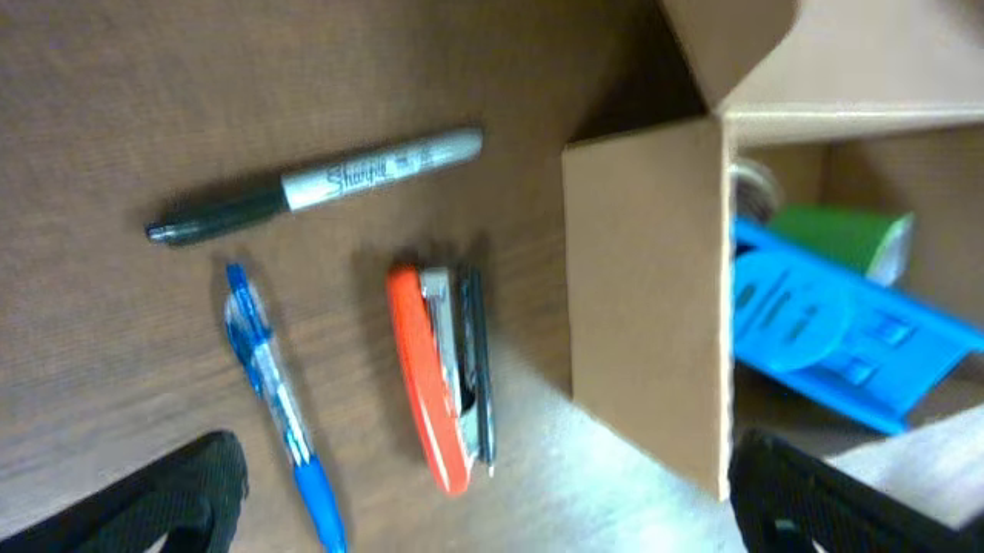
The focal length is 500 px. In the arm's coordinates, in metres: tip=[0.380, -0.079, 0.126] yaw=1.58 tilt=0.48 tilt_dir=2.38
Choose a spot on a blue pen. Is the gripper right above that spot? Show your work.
Blue pen: pixel (251, 332)
Spot straight below the gripper: (391, 322)
Offset right in the picture ≈ -0.055 m
Offset up in the picture ≈ -0.001 m
Picture right, in the arm's axes = (cos(yaw), sin(yaw)) = (cos(1.58), sin(1.58)) = (-0.009, 1.000)
Picture up, in the arm's axes = (-sin(yaw), cos(yaw)) = (-1.000, -0.009)
Move = offset right × picture right + offset up × picture up = -0.055 × (-0.009, 1.000) + (-0.001) × (-1.000, -0.009) = (0.001, -0.055) m
Goal = tip + move = (0.380, -0.079) + (0.001, -0.055) = (0.381, -0.134) m
Distance to move = √(0.001² + (-0.055)²) = 0.055 m
Lined up (within 0.02 m)? 0.055 ≥ 0.02, so no
